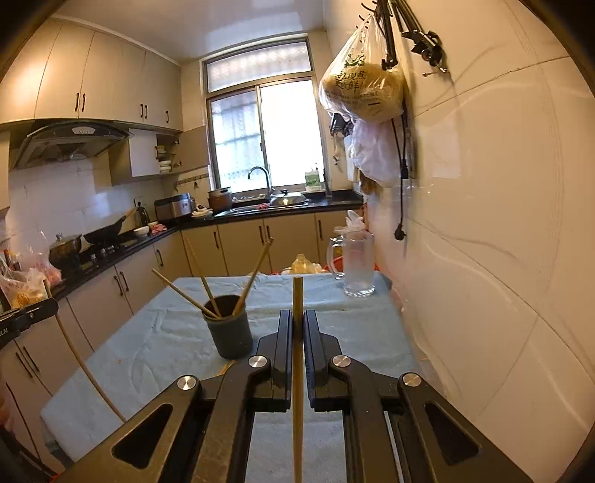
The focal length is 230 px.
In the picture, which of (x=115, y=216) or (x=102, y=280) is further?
(x=115, y=216)

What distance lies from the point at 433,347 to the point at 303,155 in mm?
1959

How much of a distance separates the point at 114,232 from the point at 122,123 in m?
0.82

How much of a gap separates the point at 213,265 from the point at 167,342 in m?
1.40

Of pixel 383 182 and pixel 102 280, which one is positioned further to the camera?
pixel 102 280

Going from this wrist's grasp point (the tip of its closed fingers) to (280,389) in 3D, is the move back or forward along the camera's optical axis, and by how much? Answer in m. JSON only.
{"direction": "back", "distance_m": 0.065}

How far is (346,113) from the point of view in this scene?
0.57 metres

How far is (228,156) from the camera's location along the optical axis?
212.9cm

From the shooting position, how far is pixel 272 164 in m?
2.07

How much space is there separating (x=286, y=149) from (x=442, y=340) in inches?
80.15

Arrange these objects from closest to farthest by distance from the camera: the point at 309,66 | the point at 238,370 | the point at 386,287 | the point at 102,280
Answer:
the point at 238,370 → the point at 386,287 → the point at 102,280 → the point at 309,66

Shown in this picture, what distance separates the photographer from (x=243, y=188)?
2.21m

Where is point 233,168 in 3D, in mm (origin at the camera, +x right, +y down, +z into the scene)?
(-611, -895, 2165)

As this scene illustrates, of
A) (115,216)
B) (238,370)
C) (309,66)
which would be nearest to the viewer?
(238,370)

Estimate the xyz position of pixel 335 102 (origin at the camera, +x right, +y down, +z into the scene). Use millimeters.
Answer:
(125, -448, 548)

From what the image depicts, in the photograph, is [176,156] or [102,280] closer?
[102,280]

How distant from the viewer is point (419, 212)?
0.55 m

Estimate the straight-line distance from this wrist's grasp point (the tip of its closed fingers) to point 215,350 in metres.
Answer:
0.36

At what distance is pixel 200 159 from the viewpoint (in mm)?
2016

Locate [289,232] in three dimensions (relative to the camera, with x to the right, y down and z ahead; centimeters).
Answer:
(-2.6, -16.6, 161.0)

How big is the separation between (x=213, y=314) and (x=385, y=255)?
0.86 metres

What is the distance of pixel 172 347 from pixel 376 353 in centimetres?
41.5

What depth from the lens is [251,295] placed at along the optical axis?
0.62 m

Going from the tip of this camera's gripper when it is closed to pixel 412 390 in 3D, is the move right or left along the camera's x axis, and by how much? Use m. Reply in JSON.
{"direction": "right", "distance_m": 0.036}

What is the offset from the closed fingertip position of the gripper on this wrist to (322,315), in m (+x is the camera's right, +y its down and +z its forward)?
(0.065, 0.095, 0.366)

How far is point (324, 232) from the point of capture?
5.171 ft

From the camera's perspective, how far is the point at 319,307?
1.730ft
